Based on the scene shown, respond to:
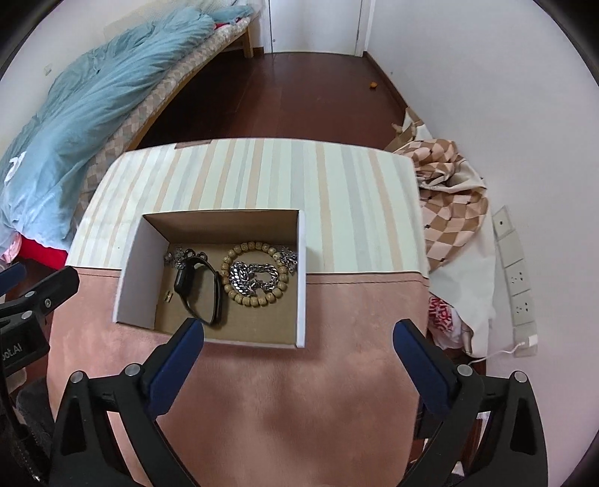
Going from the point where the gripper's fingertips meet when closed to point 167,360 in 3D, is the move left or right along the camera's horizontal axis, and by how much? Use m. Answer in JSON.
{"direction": "left", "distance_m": 0.051}

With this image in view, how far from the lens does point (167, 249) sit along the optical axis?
0.26 meters

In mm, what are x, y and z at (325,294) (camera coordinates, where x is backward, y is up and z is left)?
(-248, -43, -30)

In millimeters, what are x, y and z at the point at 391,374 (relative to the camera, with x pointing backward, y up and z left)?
(-211, -129, -102)

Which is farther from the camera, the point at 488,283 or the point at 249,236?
the point at 488,283

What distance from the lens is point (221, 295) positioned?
0.24 m

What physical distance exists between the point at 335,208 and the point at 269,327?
0.17 metres

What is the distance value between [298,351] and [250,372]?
55mm

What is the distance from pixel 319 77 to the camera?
1284 millimetres

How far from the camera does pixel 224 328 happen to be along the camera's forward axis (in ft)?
0.75

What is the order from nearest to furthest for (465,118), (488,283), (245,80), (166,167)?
(166,167)
(488,283)
(465,118)
(245,80)

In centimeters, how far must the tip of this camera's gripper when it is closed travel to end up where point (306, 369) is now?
11.9

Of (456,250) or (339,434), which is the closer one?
(339,434)

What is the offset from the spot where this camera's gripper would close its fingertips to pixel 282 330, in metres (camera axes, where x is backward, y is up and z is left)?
(-0.101, -0.042, 0.017)

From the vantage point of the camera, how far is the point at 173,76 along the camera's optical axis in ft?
1.80

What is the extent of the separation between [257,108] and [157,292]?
122.6 centimetres

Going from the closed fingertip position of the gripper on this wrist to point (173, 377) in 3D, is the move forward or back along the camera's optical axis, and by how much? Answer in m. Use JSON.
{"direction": "back", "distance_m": 0.056}

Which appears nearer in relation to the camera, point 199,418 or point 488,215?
point 199,418

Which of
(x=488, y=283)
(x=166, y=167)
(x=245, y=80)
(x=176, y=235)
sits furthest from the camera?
(x=245, y=80)

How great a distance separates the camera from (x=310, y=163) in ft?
1.06

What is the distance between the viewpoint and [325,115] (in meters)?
1.06

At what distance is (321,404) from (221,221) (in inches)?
8.40

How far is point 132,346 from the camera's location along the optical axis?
21.6cm

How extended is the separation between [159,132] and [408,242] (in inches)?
55.89

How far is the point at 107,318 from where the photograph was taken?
22.7cm

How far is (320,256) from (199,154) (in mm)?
264

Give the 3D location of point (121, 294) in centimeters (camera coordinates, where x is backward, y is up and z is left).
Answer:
(-17.4, -3.9, 17.1)
